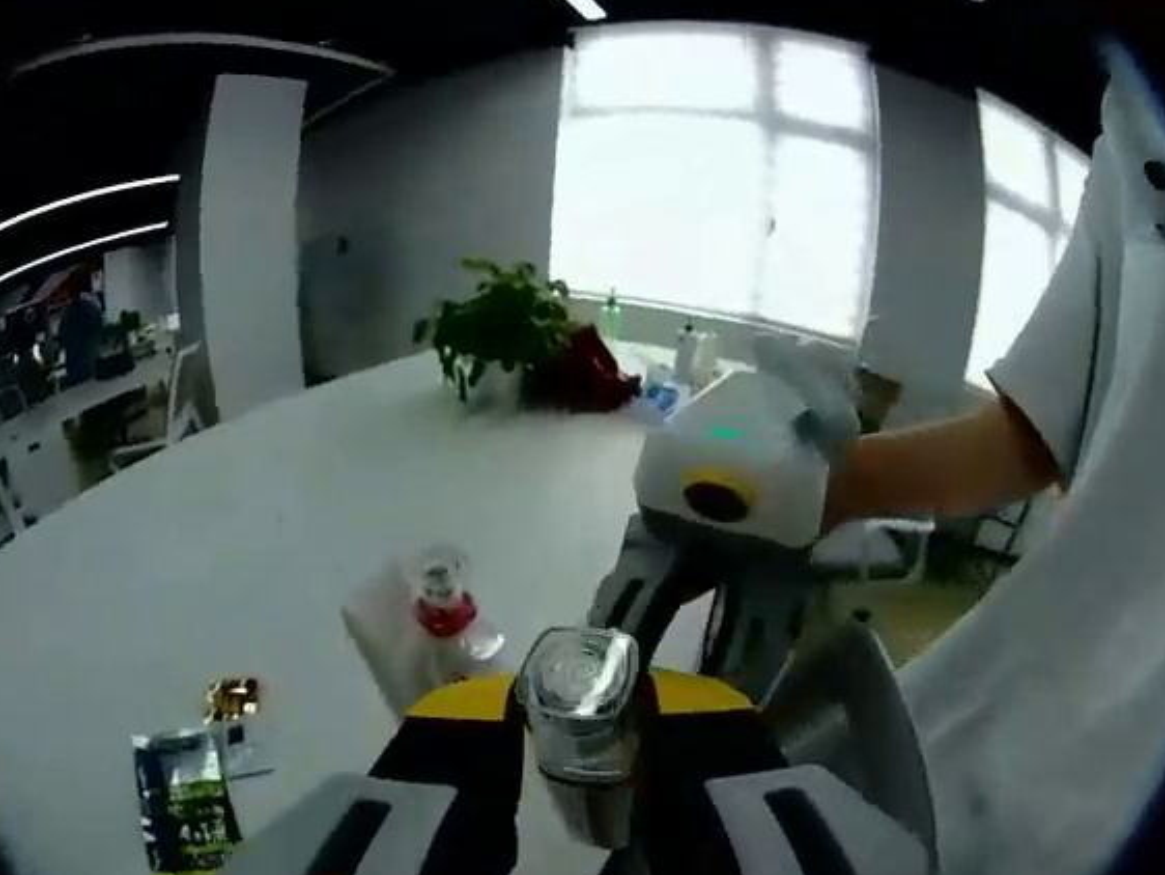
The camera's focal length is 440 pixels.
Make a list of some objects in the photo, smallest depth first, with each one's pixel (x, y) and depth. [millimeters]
gold foil packet: [226, 699]; 298 mm
green potted plant: [515, 320]; 918 mm
blue object: [664, 397]; 1031 mm
white bottle: [687, 343]; 1401 mm
green bottle: [610, 314]; 1613 mm

